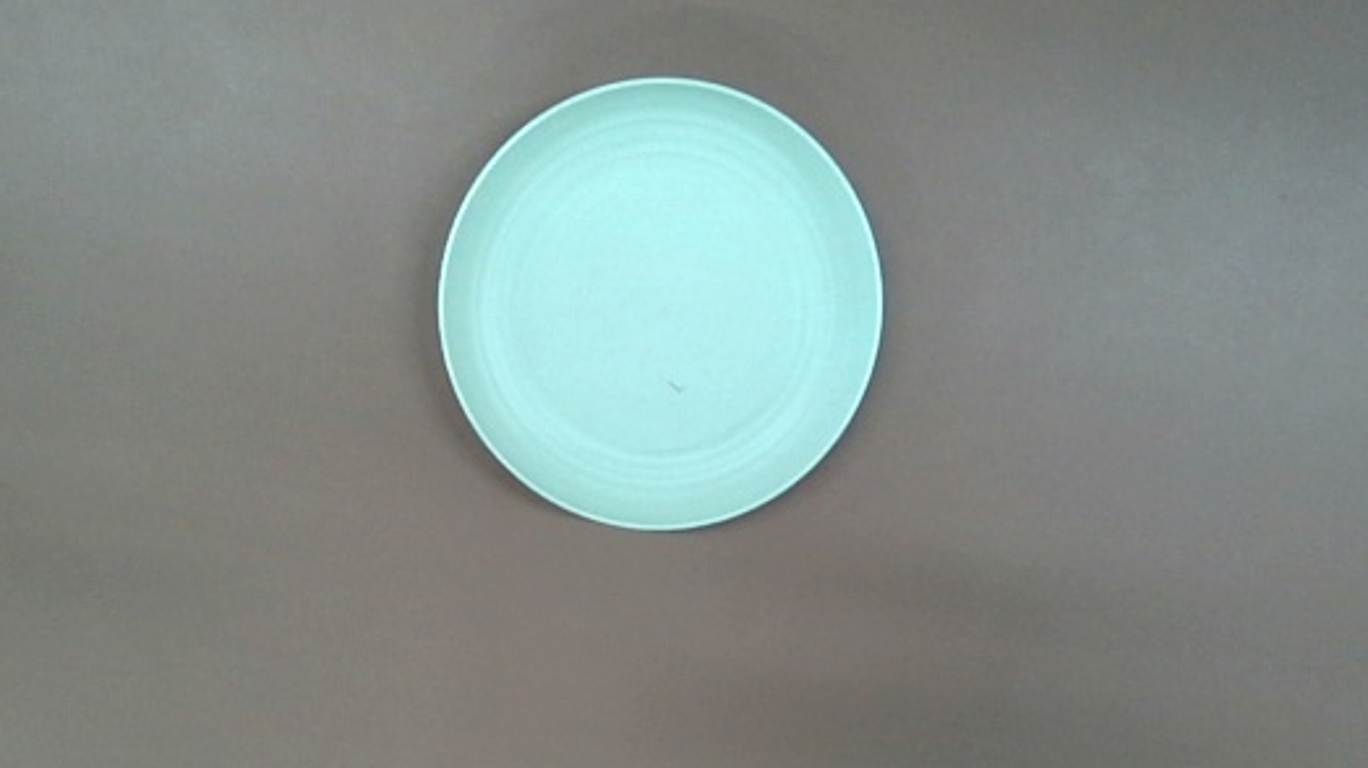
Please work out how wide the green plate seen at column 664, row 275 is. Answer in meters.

0.227m.

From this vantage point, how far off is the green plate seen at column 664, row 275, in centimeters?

52.8cm.

